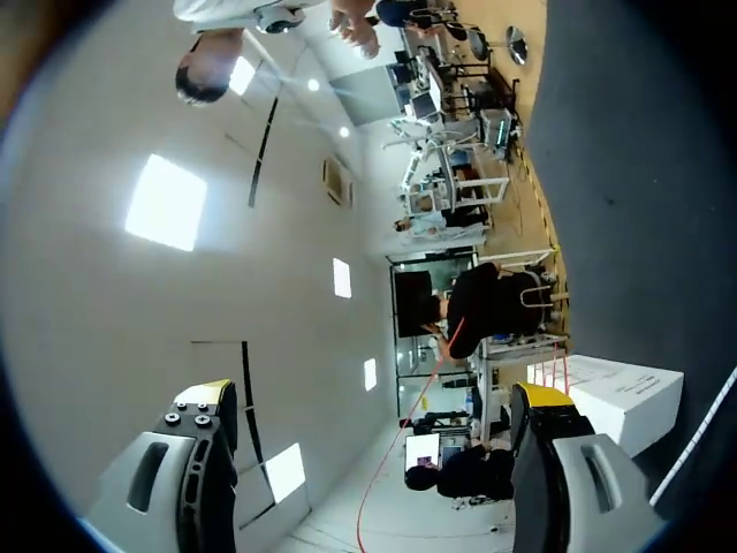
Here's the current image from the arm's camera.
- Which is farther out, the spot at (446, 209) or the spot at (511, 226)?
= spot at (446, 209)
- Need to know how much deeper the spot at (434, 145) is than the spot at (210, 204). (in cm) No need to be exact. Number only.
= 73
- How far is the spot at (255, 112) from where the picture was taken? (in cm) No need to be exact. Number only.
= 202
